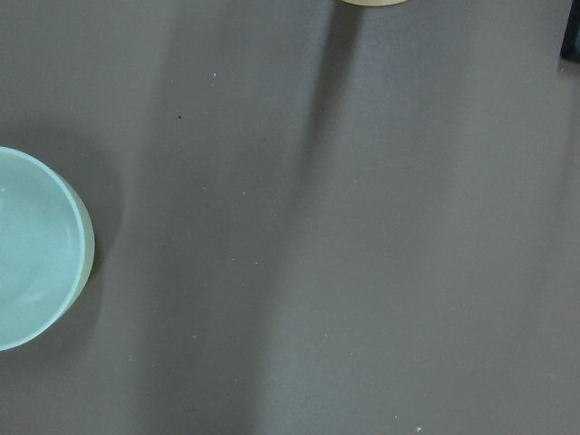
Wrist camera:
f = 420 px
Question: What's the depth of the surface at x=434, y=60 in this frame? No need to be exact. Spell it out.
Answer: thirty-three centimetres

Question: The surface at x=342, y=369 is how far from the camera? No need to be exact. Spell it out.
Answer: thirty-two centimetres

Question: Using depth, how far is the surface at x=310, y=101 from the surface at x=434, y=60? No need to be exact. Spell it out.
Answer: ten centimetres

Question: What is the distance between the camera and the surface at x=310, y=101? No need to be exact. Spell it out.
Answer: thirty-three centimetres

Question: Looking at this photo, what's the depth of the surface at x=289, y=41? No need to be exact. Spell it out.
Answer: thirty-three centimetres

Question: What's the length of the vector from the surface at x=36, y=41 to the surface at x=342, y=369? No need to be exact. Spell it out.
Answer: thirty-five centimetres

